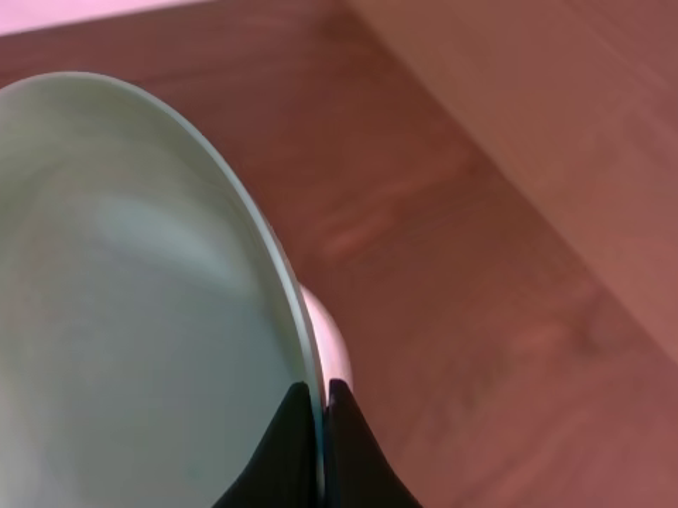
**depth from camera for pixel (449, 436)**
15.0 in

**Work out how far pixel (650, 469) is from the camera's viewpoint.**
17.2 in

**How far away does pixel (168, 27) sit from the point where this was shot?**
19.3 in

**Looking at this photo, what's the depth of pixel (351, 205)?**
18.2 in

